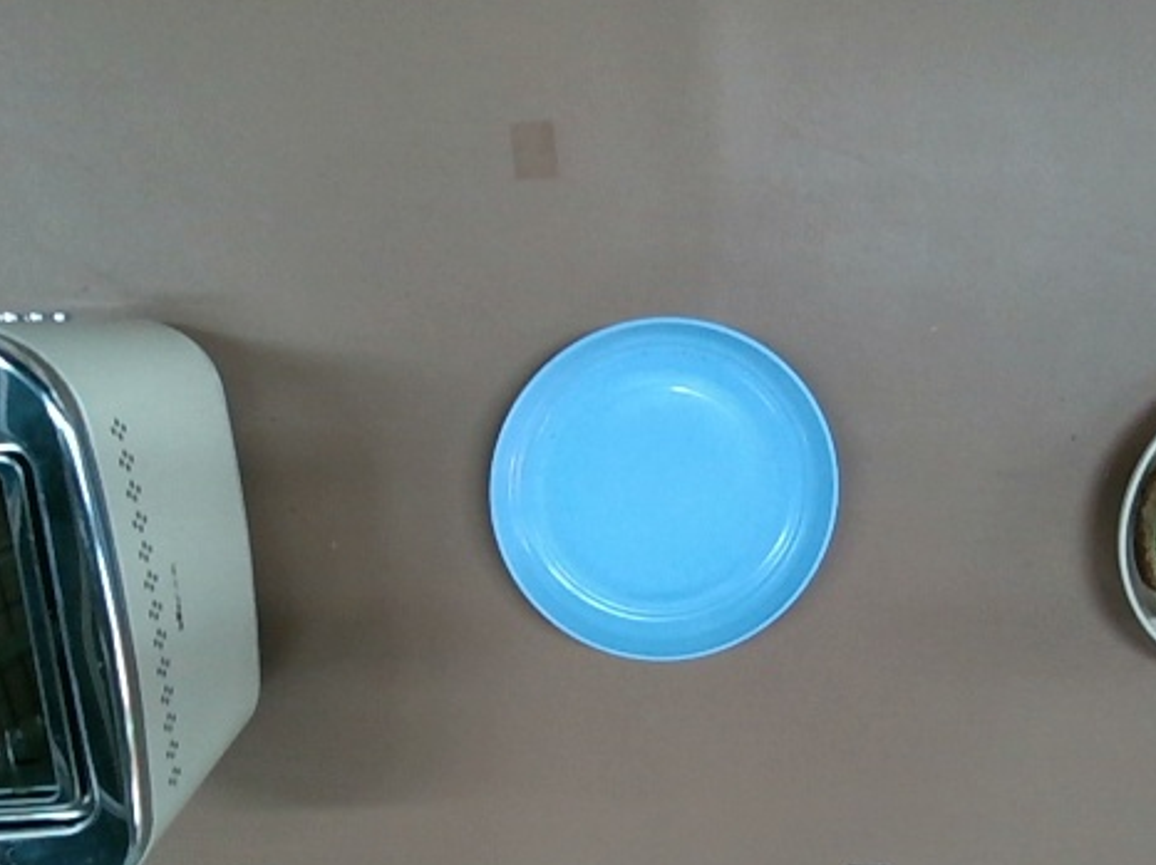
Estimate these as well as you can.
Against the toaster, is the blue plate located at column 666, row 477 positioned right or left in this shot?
Right.
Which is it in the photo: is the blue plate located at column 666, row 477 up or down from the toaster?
Up.
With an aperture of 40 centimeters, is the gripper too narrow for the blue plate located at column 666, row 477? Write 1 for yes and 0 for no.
0
